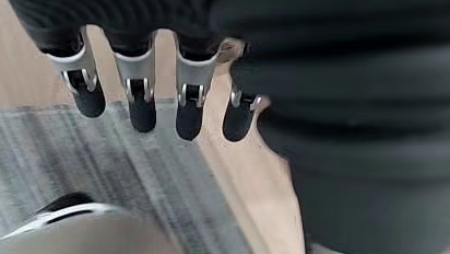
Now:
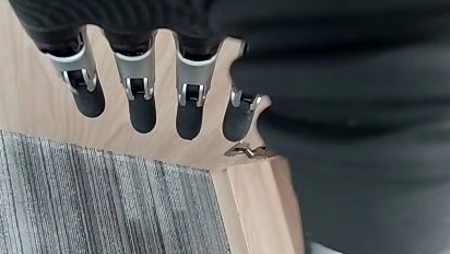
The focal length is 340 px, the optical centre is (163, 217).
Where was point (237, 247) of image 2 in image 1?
[218, 171]
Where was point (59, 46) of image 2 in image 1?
on the gripper
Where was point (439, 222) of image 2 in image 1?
on the gripper
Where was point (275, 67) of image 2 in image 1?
on the gripper
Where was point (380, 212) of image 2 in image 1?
on the gripper
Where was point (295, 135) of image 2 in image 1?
on the gripper
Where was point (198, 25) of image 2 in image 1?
on the gripper
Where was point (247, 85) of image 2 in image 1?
on the gripper
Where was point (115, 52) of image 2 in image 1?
on the gripper
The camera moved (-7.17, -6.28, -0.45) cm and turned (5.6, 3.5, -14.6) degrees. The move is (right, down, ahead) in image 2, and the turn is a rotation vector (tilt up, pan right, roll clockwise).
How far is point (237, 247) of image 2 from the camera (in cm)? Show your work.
In image 1: (218, 171)
Lens distortion: small
With the camera's turn undone = (218, 171) rotated by (-5.6, -3.5, 14.6) degrees = (202, 217)
Shift in x = 202 - 237 = -35 px
Pixels from centre = 202 - 163 = 39 px
Depth = (focal length * move right - pixels from centre * move ahead) / shift = (340 * (-7.17) - 39 * (-0.45)) / (-35) = (-2437.8 - (-17.55)) / (-35) = -2420.25 / (-35) = 69.2 cm
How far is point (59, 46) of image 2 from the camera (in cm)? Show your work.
In image 1: it moves with the camera, so can't triangulate
Depth by eye ≈ 11.4 cm
